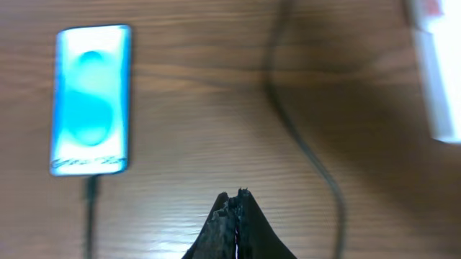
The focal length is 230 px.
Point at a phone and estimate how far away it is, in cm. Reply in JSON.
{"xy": [94, 47], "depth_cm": 25.0}
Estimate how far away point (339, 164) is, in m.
0.235
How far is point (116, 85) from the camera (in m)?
0.243
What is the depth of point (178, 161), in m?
0.239
